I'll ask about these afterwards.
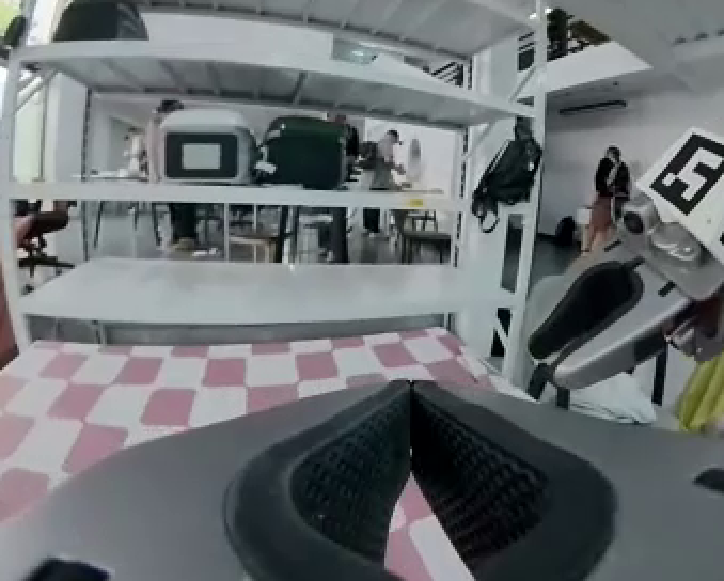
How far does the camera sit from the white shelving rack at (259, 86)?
1.14 m.
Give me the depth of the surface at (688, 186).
0.14 m.
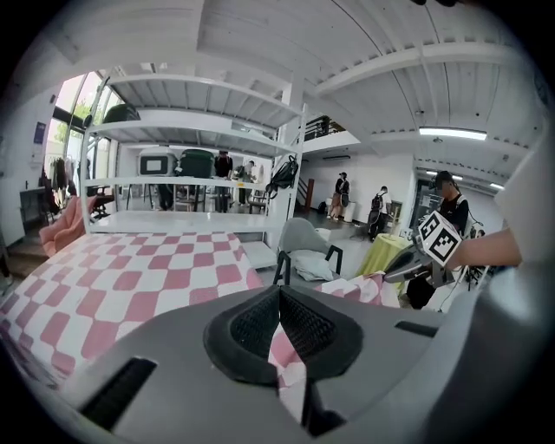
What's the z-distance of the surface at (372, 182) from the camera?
3.64 m.
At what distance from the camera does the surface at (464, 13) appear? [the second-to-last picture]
0.99 m.
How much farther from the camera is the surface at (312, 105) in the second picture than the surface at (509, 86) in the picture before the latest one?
0.32 m.
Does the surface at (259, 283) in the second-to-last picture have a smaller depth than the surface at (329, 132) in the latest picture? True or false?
True.
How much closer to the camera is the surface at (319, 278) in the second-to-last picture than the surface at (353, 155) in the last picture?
2.56 m.
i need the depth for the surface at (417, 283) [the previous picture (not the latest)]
1.50 m.
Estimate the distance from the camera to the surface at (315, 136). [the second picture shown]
4.50 m.
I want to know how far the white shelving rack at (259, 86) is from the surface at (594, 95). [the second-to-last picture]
4.90 m.
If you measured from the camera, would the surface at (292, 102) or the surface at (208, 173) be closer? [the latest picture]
The surface at (208, 173).
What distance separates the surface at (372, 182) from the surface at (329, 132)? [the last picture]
2.30 m.
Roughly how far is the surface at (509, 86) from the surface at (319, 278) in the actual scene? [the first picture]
1.49 m.
